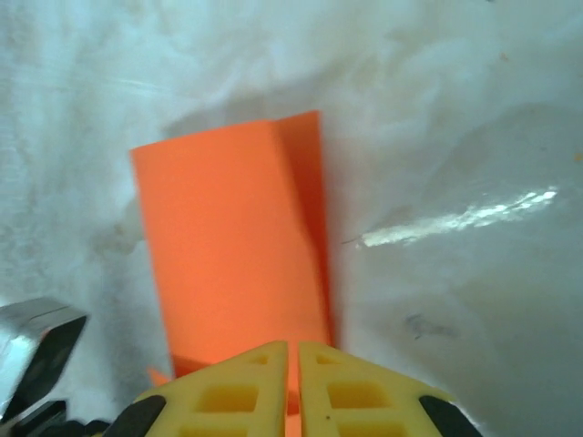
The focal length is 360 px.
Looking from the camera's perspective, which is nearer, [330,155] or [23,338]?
[330,155]

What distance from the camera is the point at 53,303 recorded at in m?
0.17

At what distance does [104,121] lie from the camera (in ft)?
0.68

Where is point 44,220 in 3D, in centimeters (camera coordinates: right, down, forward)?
(-21.0, -0.1, 30.1)

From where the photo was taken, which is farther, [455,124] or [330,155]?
[330,155]

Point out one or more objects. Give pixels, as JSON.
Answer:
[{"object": "sheet", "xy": [228, 246]}]

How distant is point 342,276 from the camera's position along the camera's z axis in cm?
10.9

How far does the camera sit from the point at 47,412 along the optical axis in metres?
0.19

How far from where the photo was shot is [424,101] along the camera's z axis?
0.09 meters

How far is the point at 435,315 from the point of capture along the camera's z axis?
0.09 metres

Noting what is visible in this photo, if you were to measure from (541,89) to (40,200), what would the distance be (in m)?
0.35

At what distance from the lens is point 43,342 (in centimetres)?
14.2

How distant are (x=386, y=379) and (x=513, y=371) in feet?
0.11

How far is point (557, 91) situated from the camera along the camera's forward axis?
0.234 ft

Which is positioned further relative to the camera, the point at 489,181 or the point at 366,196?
the point at 366,196

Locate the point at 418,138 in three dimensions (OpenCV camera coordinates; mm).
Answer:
(32, -21, 91)

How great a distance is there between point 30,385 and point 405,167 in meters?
0.17

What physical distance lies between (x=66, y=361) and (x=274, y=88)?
6.32 inches
